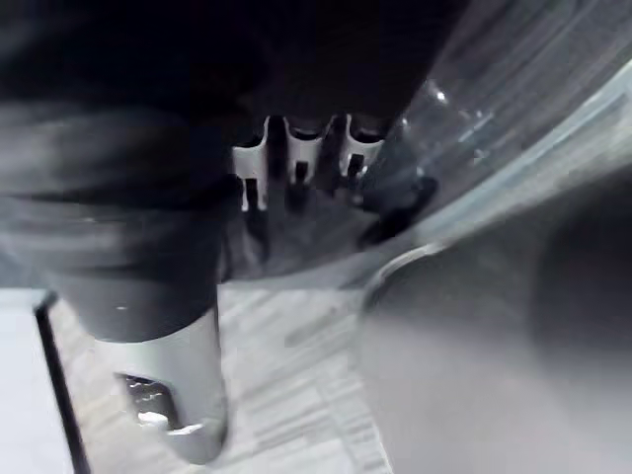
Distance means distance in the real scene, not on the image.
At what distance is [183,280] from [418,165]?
195mm

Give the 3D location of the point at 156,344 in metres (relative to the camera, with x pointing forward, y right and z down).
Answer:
(0.082, -0.042, 0.026)

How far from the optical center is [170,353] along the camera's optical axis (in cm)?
8.6

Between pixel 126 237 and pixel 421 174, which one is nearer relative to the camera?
pixel 126 237

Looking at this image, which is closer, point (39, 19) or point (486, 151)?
point (39, 19)

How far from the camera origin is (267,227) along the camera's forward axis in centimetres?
15.5

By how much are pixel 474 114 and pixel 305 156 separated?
0.508ft

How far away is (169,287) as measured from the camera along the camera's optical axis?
7.1 cm

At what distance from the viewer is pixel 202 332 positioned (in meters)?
0.087

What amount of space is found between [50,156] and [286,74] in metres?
0.040

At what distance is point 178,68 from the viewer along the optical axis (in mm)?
41

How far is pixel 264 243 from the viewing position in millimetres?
168

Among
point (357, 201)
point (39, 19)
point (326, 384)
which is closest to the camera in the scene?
point (39, 19)

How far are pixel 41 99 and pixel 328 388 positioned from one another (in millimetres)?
766

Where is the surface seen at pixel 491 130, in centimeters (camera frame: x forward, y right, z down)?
(21.7, 13.3, -8.6)

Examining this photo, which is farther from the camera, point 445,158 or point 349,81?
point 445,158

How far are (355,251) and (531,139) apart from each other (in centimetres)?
17.3

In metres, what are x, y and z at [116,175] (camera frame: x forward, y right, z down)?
(0.051, -0.033, -0.013)

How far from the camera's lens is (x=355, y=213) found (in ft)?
0.617

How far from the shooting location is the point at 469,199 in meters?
0.268

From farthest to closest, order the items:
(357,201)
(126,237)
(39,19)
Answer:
1. (357,201)
2. (126,237)
3. (39,19)

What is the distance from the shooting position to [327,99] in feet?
0.202

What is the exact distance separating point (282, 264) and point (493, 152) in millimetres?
188
